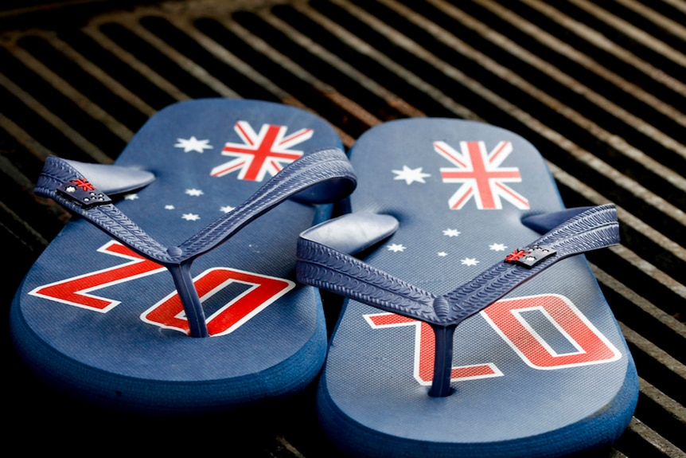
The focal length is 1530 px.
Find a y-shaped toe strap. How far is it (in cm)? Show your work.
Pixel: (211, 235)
Edge pixels: (37, 192), (354, 187)
Size in the image = √((354 − 37)² + (192 − 187)²) = 317 px
Real size ≈ 12.0 cm
Depth = focal length × real size / size in the image = 1530 × 12.0 / 317 = 57.9 cm
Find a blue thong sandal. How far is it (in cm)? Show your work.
Pixel: (228, 285)
Edge pixels: (65, 390), (318, 118)
Size in the image = √((318 − 65)² + (390 − 118)²) = 371 px
Real size ≈ 14.0 cm
Depth = focal length × real size / size in the image = 1530 × 14.0 / 371 = 57.7 cm
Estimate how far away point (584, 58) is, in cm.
78.7
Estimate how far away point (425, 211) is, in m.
0.627
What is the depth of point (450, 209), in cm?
62.9
